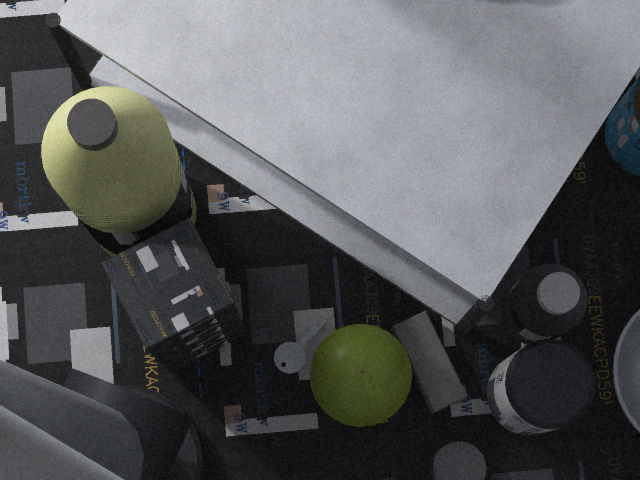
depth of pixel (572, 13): 111.4 cm
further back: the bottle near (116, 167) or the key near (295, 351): The key
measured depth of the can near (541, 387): 112.1 cm
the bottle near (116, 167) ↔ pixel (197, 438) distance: 29.3 cm
